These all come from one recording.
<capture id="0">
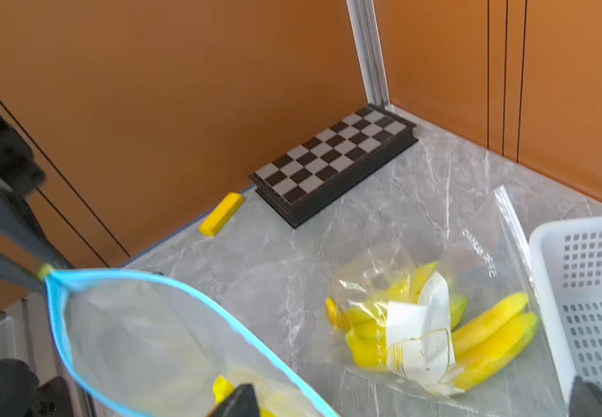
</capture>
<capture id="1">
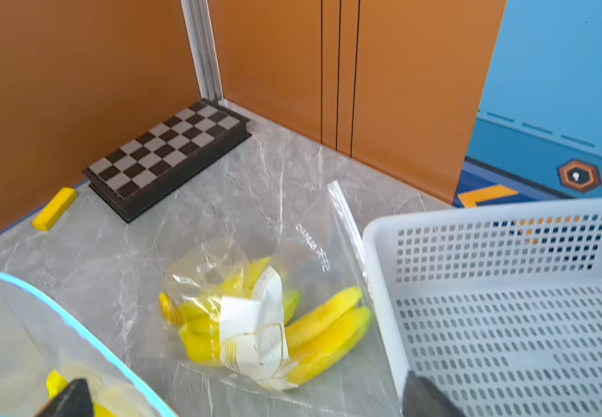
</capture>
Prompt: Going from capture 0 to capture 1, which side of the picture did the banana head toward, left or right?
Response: left

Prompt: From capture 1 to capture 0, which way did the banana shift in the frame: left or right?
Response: right

